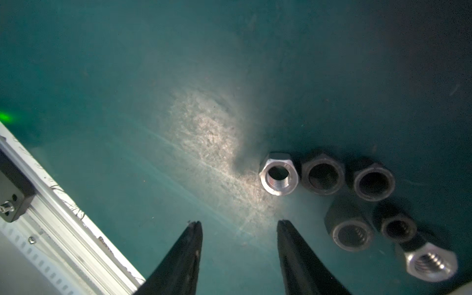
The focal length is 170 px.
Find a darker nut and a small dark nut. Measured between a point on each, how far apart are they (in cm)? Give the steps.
Darker nut: pixel (322, 170), depth ≈ 10.5 cm
Small dark nut: pixel (349, 230), depth ≈ 10.9 cm
Gap in the image plane ≈ 4.3 cm
Depth gap = 10.9 − 10.5 = 0.4 cm
Total distance = √(gap in the image plane² + depth gap²) = √(4.3² + 0.4²) = 4.3 cm
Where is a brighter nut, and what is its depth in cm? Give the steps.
Location: (277, 172)
Opposite edges: (260, 181), (294, 167)
Span in pixels = √((294 − 260)² + (181 − 167)²) = 37 px
True span ≈ 2.3 cm
Distance from the camera = focal length × true span ÷ span in pixels = 170 × 2.3 ÷ 37 = 10.6 cm
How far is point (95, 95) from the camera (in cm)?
13.3
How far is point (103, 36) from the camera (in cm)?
11.9
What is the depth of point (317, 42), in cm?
9.2
